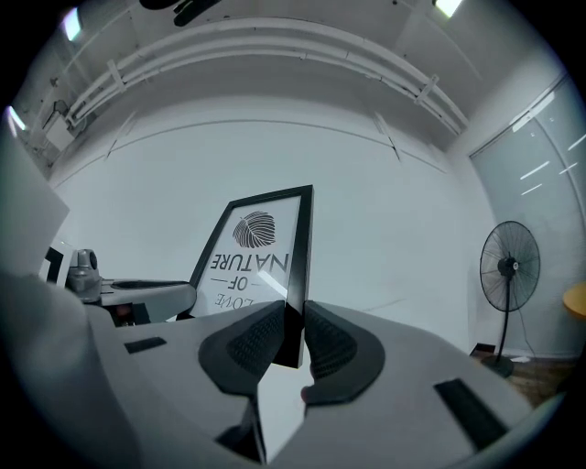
- point <295, 172> depth (from camera): 26.7 inches
- point <182, 130> camera depth: 26.0 inches
- real distance point <256, 217> to point <250, 179>: 21.3 inches
- distance point <351, 141> to point <182, 130>: 46.1 inches
- point <351, 141> z distance from camera: 32.3 inches
- farther target (point <250, 179>, point <256, 217>): Point <250, 179>
